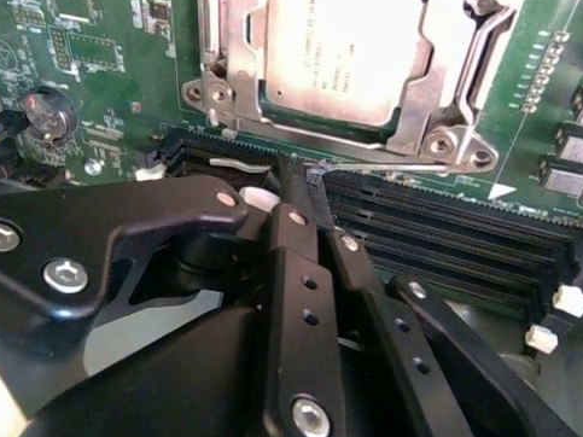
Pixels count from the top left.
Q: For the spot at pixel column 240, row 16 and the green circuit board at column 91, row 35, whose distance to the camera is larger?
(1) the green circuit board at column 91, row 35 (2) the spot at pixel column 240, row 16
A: 1
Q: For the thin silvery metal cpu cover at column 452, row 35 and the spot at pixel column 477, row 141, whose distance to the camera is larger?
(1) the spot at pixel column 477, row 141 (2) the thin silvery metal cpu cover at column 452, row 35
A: 1
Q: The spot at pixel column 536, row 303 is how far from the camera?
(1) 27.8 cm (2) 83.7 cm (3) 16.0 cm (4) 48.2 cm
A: 3
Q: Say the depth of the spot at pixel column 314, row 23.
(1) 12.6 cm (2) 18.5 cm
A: 1
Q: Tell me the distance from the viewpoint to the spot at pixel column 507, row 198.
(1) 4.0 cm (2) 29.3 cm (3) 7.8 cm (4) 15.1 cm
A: 4
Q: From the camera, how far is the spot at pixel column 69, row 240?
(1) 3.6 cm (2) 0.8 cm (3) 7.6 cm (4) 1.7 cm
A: 3
